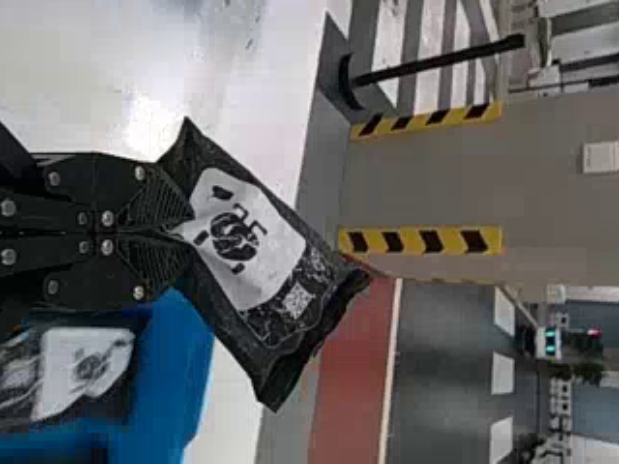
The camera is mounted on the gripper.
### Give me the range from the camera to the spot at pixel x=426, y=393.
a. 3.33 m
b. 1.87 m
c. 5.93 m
a.

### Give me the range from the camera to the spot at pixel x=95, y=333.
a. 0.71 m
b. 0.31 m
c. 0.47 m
b.

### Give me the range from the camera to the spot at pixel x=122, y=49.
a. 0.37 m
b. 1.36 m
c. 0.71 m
a.

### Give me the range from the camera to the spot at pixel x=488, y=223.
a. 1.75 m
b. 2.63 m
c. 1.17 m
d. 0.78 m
a.

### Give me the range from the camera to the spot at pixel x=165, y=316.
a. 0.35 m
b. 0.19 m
a.

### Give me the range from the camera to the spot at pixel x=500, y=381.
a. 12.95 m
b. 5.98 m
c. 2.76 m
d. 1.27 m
b.

